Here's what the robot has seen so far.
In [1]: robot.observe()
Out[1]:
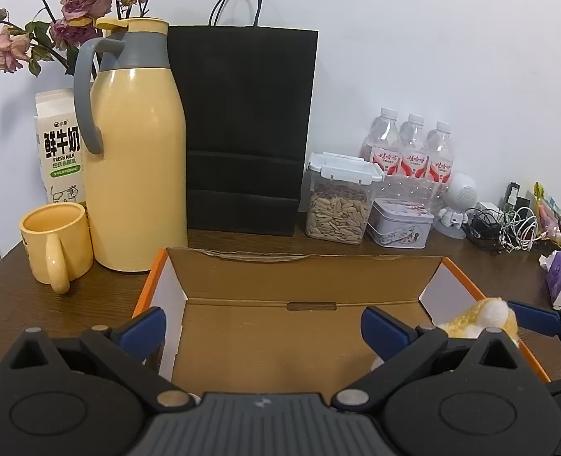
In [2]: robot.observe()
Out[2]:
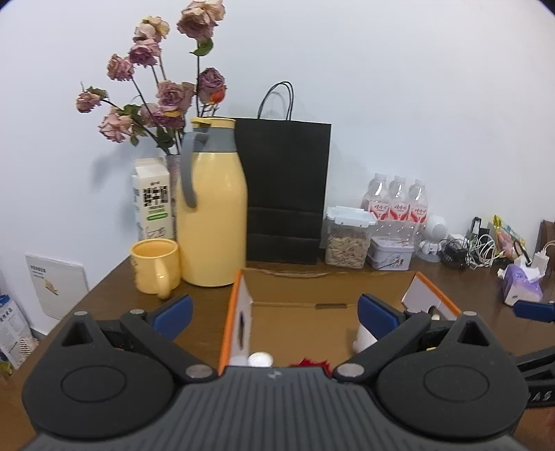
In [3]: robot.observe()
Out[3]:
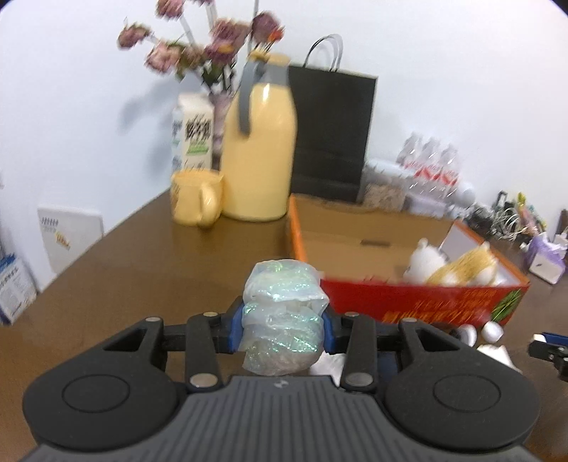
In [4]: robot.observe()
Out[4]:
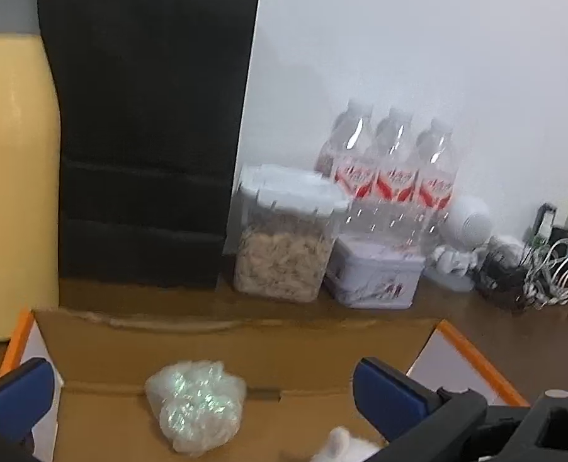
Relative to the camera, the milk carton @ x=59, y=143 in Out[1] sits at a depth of 14.0 inches.
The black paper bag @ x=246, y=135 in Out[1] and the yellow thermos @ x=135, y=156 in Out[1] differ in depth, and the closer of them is the yellow thermos.
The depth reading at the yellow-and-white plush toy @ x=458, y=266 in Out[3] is 10.4 inches.
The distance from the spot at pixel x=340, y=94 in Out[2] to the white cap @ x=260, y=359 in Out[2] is 24.7 inches.
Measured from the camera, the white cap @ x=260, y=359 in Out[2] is 11.8 inches away.
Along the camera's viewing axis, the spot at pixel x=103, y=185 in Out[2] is 26.6 inches out.
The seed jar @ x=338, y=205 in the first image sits 18.6 inches from the camera.
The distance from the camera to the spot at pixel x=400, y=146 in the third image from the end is 25.0 inches.
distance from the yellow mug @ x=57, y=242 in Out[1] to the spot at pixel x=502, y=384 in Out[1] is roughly 14.7 inches
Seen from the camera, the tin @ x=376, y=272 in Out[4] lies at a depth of 21.1 inches.
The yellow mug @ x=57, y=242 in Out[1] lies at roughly 10.8 inches from the camera.
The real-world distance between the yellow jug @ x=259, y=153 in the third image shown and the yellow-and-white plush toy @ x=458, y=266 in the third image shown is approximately 14.0 inches.
